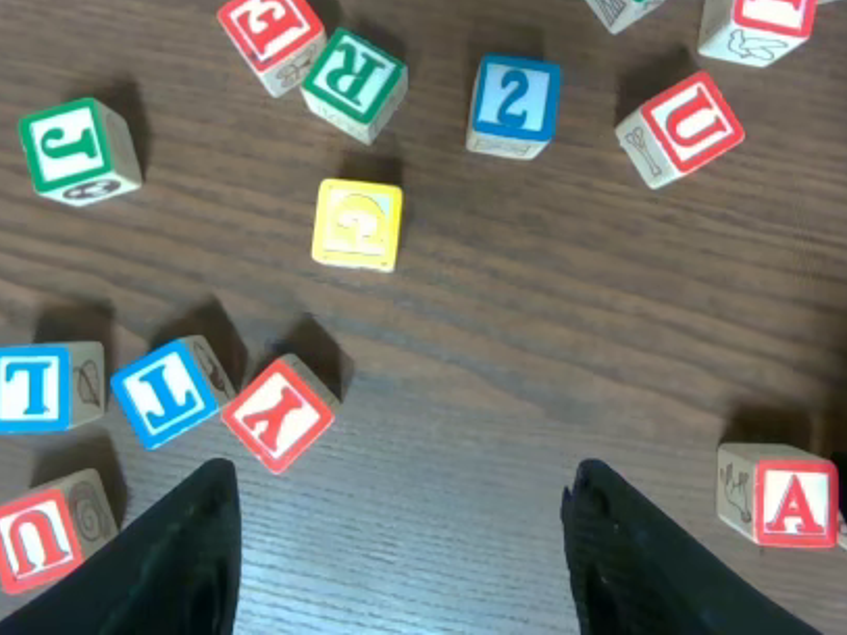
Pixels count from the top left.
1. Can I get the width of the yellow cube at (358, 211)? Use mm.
approx. 29 mm
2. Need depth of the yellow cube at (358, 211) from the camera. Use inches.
approx. 9.7 in
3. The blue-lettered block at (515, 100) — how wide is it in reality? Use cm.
approx. 3.0 cm
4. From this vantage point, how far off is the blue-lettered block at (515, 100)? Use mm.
approx. 248 mm
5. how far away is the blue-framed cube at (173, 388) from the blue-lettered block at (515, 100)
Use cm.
approx. 16.1 cm
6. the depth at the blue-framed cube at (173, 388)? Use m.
approx. 0.241 m
